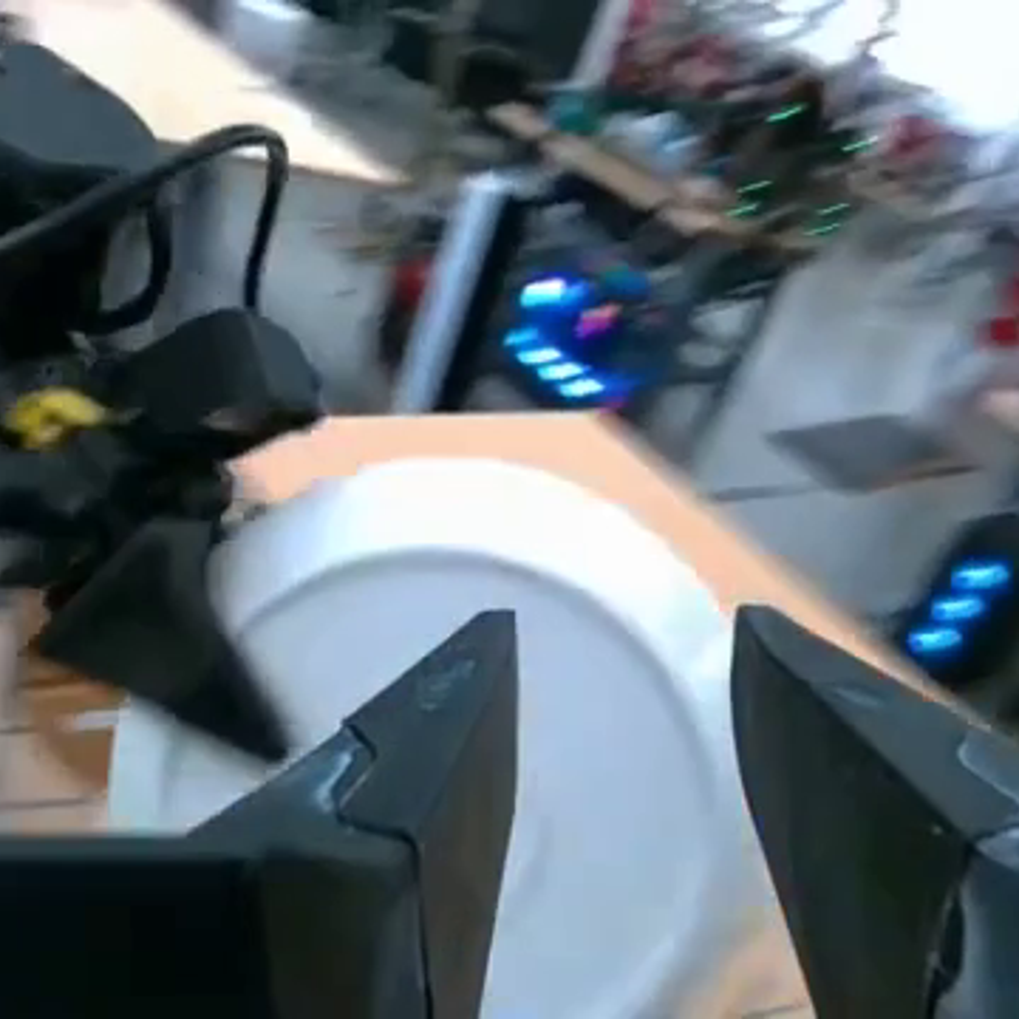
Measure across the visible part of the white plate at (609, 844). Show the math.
Actual size ≈ 20.5 cm
Opposite edges: (364, 474), (712, 966)
Apparent size = sqrt((712 - 364)^2 + (966 - 474)^2) = 603 px
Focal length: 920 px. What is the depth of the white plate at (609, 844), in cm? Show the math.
Distance = focal length * actual size / apparent size = 920 * 20.5 / 603 = 31.3 cm
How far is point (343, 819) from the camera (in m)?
0.060
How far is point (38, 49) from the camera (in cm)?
29.1
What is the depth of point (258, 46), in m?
3.409
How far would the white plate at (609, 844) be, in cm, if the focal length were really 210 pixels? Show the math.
Distance = focal length * actual size / apparent size = 210 * 20.5 / 603 = 7.1 cm
